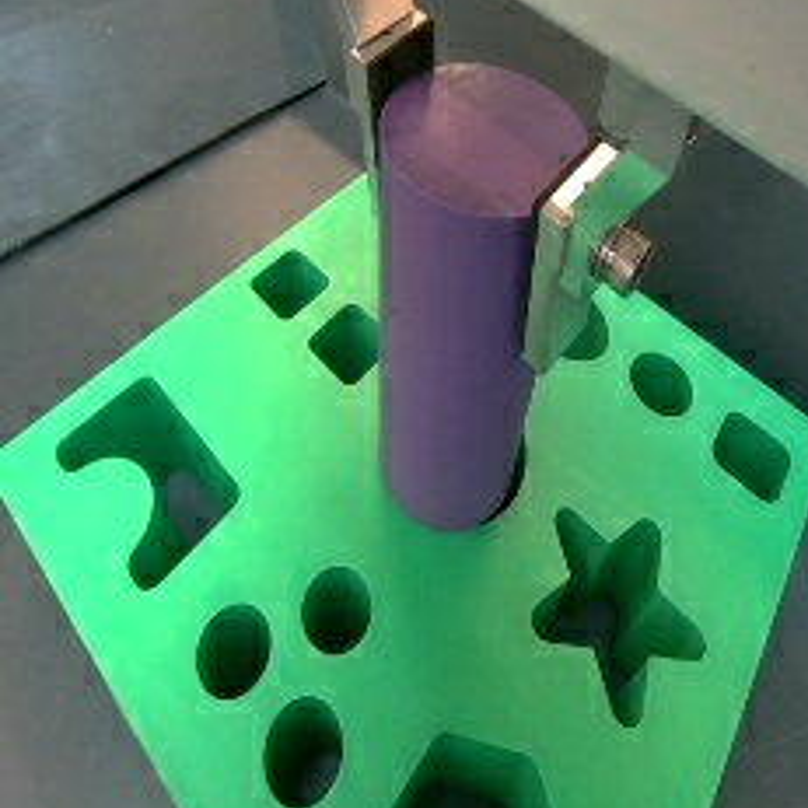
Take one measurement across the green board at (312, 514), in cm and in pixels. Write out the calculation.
Actual size ~ 25.3 cm
Opposite edges: (40, 424), (757, 662)
Size in pixels = sqrt((757 - 40)**2 + (662 - 424)**2) = 755 px
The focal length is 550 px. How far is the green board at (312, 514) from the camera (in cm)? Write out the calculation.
Distance from the camera = focal length * actual size / size in pixels = 550 * 25.3 / 755 = 18.4 cm
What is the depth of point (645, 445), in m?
0.212
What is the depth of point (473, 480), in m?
0.164
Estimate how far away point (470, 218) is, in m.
0.114
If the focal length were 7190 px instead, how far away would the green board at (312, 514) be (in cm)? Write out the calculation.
Distance from the camera = focal length * actual size / size in pixels = 7190 * 25.3 / 755 = 240.9 cm
